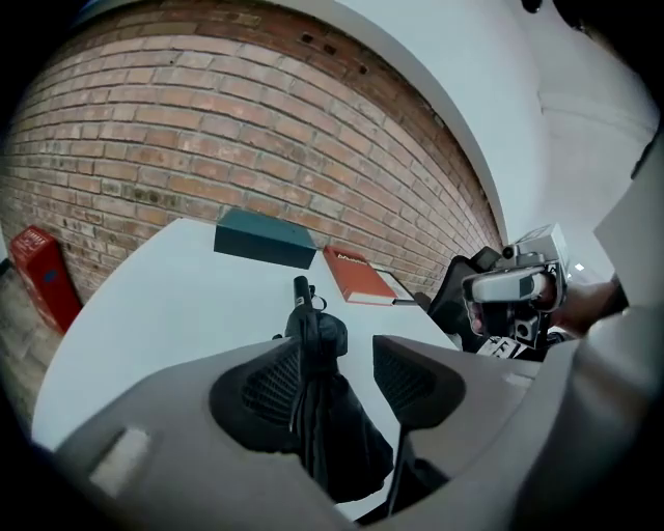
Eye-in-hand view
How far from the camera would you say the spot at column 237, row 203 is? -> 405 mm
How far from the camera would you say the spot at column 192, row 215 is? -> 368 mm
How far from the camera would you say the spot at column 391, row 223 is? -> 636 mm
